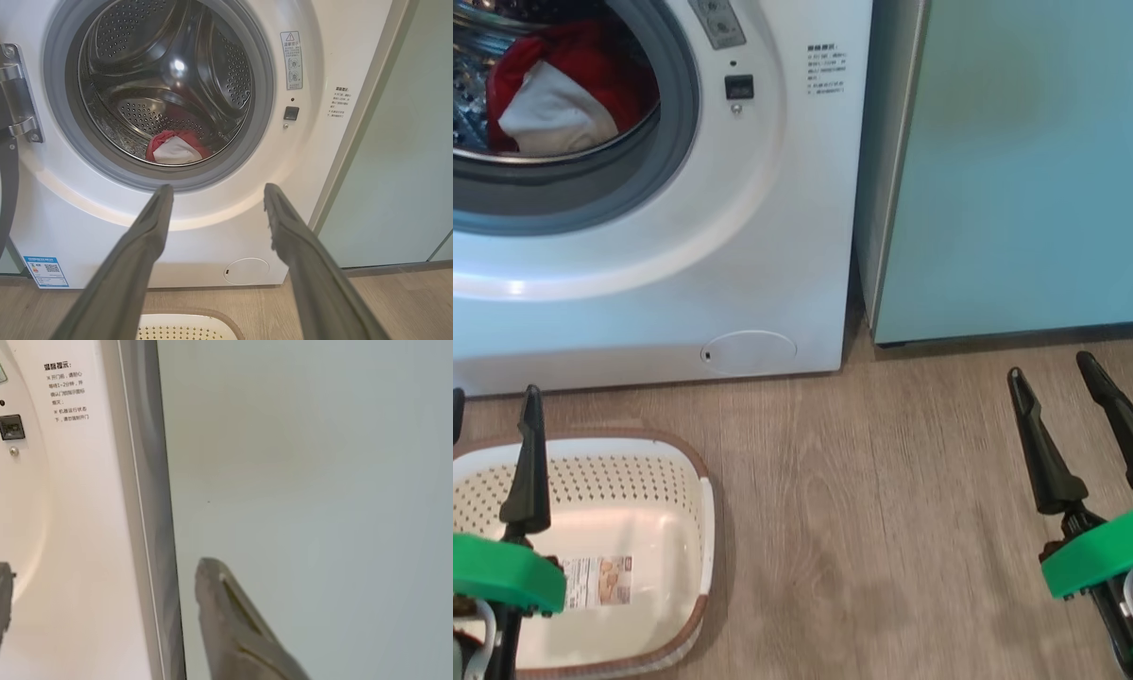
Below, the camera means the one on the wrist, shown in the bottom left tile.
does the camera sit more than 100 centimeters from the point at (20,630)
A) Yes
B) No
-> B
From the camera, how far is the point at (270,511)?
A) 13 centimeters
B) 8 centimeters
C) 40 centimeters
D) 23 centimeters
-> C
Compared to the point at (112,465), how much farther from the lens is the point at (383,573)?
A) 14 centimeters
B) 3 centimeters
C) 1 centimeter
D) 6 centimeters
-> D
what is distance of the point at (120,610) to the camera
A) 7 centimeters
B) 23 centimeters
C) 12 centimeters
D) 44 centimeters
-> D
Is the point at (144,411) nearer to the point the photo was taken from than the point at (187,615)?
A) Yes
B) No
-> A
